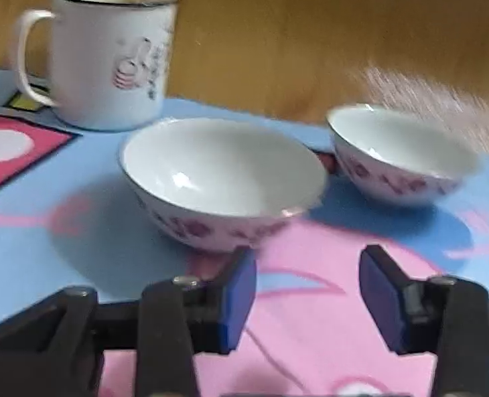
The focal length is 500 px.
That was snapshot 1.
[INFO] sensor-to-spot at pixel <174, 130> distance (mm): 240
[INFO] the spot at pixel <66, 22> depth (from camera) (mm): 275
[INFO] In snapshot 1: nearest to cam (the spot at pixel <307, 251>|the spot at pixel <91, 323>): spot at pixel <91, 323>
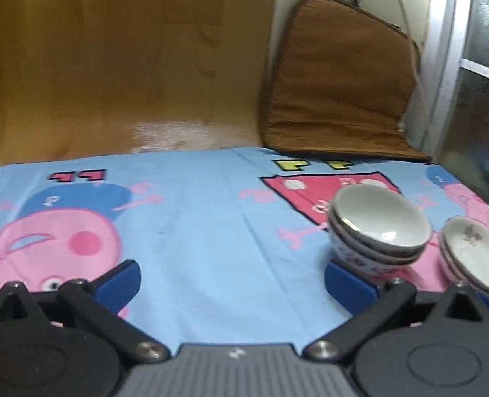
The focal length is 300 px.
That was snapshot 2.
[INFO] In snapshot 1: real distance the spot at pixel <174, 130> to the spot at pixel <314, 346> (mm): 121
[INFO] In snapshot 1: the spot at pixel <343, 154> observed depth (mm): 259
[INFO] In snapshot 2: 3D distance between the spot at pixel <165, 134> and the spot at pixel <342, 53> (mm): 340
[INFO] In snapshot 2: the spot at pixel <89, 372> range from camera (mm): 47
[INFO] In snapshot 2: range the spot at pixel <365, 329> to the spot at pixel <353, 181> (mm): 351
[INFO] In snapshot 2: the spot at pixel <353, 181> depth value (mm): 392
